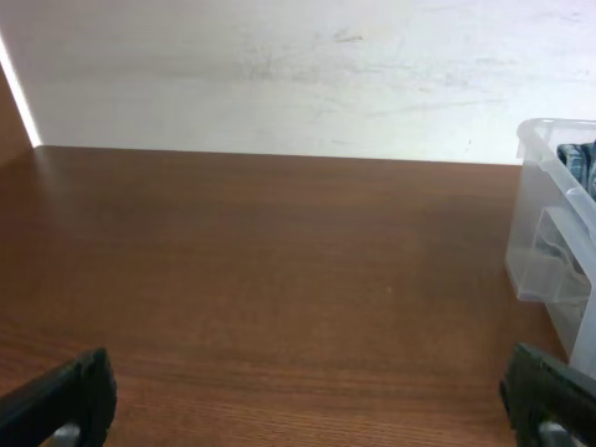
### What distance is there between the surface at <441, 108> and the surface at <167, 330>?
0.459 m

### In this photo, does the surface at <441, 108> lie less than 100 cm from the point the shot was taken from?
yes

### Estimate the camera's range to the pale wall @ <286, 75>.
0.574 m

